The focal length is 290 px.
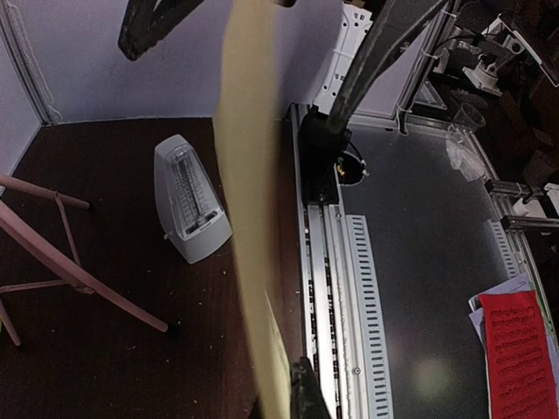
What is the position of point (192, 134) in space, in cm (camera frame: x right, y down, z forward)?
(-21.2, -18.8, 62.3)

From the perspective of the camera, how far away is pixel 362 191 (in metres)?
0.579

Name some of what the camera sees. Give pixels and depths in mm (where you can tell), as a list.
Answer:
- page (249, 218)
- metronome (188, 209): 394 mm
- metal rail (336, 288): 462 mm

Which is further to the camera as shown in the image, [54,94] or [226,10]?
[54,94]

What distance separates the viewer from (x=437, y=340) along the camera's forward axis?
1.395ft

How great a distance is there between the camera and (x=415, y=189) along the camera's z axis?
0.603 metres

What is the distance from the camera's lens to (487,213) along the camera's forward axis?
1.953ft

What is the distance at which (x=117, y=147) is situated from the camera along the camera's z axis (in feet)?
1.900

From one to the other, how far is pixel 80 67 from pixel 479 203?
3.429ft

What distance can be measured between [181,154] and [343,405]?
1.326 feet

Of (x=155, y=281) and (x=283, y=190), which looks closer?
(x=155, y=281)

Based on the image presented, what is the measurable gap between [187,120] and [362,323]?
1.900 feet

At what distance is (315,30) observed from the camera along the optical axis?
54.3 cm

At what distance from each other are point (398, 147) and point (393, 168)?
83mm

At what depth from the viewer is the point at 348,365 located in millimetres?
393

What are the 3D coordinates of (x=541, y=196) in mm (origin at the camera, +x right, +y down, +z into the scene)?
(764, -65, 651)

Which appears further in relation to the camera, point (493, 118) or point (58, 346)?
point (493, 118)

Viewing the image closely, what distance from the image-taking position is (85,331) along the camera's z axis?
0.368m
